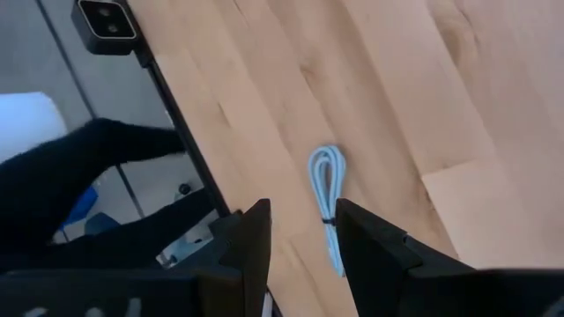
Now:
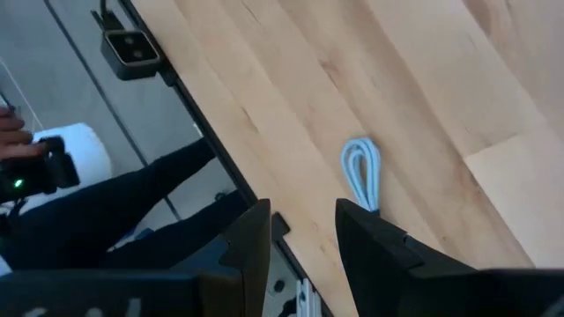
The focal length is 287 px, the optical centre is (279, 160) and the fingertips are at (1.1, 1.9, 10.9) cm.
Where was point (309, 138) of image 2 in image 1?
[280, 139]
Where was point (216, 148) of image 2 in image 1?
[186, 140]
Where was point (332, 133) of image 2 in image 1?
[303, 137]
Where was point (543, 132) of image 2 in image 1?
[493, 162]
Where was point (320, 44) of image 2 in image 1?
[301, 48]
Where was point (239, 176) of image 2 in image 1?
[206, 172]
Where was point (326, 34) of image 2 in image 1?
[307, 38]
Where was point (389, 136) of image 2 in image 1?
[357, 146]
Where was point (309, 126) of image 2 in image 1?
[282, 127]
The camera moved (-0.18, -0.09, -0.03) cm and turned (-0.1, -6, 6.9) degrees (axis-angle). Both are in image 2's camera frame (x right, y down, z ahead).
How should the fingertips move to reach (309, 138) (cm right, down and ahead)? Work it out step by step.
Match in image 1: (280, 139)
Lens distortion: small
Corrected for the turn = (280, 139) rotated by (0.1, 6, -6.9) degrees = (308, 137)
Shift in x = 308 - 309 = -1 px, too small to triangulate
Depth by eye ≈ 25.6 cm
Right of the camera = (x - centre x) * depth / focal length = (309 - 279) * 25.6 / 287 = 2.7 cm
Down from the camera = (y - centre y) * depth / focal length = (138 - 160) * 25.6 / 287 = -2.0 cm
From the fingertips = (right, down, depth) - fingertips = (2.7, -2.0, 25.6) - (1.1, 1.9, 10.9) = (1.6, -3.9, 14.7) cm
Between the fingers? no
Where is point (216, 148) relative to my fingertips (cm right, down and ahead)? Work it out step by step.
Match in image 1: (186, 140)
Lens distortion: small
Corrected for the turn = (186, 140) rotated by (0.1, 6, -6.9) degrees = (216, 149)
Shift in y = 149 - 148 = 1 px, too small to triangulate
Depth by eye ≈ 33.6 cm
Right of the camera = (x - centre x) * depth / focal length = (216 - 279) * 33.6 / 287 = -7.4 cm
Down from the camera = (y - centre y) * depth / focal length = (148 - 160) * 33.6 / 287 = -1.4 cm
From the fingertips = (right, down, depth) - fingertips = (-7.4, -1.4, 33.6) - (1.1, 1.9, 10.9) = (-8.5, -3.3, 22.7) cm
Between the fingers? no
